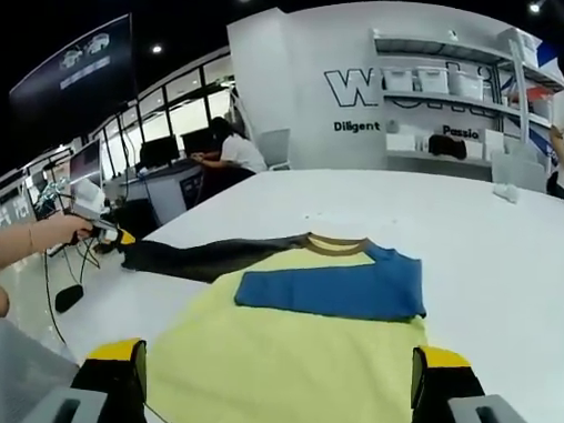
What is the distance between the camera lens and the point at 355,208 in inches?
25.41

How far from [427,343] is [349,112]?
2.677 m

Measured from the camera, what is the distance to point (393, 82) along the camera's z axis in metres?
1.701

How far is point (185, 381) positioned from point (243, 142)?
217.3 cm

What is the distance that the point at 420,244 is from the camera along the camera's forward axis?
0.424 m

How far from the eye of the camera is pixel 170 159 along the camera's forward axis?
9.143 ft

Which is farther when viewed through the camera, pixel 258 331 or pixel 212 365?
pixel 258 331

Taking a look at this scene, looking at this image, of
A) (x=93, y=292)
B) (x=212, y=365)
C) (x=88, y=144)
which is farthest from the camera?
(x=88, y=144)

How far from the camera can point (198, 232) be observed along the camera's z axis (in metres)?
0.633

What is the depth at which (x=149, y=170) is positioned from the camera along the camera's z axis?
8.295ft

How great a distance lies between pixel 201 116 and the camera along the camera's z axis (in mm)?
3644

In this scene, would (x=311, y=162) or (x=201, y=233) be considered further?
(x=311, y=162)

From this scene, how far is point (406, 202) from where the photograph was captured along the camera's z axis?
64.2cm

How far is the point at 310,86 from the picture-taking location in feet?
8.160

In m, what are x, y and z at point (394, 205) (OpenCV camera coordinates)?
(0.327, -0.023, 0.626)

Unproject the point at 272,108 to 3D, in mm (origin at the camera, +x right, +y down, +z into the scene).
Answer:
(-99, -1197, 2514)

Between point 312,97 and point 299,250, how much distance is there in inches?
100.54

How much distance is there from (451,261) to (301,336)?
319 millimetres

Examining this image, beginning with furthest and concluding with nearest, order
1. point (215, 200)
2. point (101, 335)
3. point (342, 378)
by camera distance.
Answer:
point (215, 200) → point (101, 335) → point (342, 378)

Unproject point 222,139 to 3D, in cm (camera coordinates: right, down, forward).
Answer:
(-57.6, -72.5, 219.0)

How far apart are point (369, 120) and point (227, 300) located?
262.8 centimetres

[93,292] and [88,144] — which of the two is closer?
[93,292]

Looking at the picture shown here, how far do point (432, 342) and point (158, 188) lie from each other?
2.549 meters
